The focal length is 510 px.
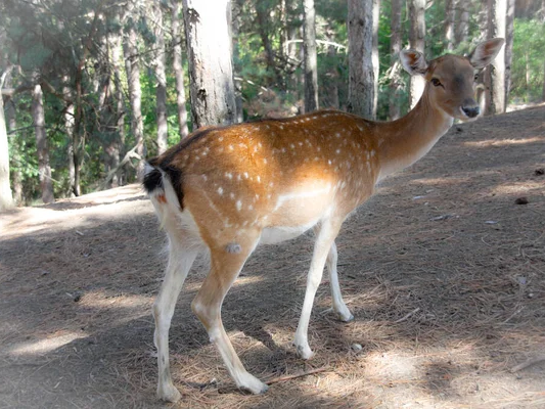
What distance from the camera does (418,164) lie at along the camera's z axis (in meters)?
9.37

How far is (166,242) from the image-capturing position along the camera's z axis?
673 cm

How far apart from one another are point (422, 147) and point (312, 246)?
2163mm

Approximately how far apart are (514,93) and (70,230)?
33546 millimetres

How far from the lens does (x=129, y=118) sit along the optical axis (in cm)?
2619

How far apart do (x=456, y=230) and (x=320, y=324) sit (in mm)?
2213

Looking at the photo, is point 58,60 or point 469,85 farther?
point 58,60

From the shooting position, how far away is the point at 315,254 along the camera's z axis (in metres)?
4.02

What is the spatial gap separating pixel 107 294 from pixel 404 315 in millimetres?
3130

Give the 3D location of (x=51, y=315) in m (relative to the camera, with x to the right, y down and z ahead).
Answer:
(-2.20, 1.10, 5.11)

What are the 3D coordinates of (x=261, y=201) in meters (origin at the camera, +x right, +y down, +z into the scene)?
(-0.08, -0.02, 3.63)

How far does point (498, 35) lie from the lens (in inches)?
540

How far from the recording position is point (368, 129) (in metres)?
4.49

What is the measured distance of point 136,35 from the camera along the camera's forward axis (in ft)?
66.6

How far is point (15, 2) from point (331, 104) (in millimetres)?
14419

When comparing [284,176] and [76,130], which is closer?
[284,176]

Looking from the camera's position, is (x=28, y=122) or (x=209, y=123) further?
(x=28, y=122)

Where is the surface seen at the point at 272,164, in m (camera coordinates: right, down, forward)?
(0.00, -0.30, 3.76)

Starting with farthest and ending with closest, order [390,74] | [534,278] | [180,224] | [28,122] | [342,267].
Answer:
1. [28,122]
2. [390,74]
3. [342,267]
4. [534,278]
5. [180,224]

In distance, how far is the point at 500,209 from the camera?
5.99 meters

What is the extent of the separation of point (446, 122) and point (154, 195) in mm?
2645

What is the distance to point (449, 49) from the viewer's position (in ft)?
64.7

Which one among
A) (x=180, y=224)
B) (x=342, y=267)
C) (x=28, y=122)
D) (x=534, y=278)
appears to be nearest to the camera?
(x=180, y=224)
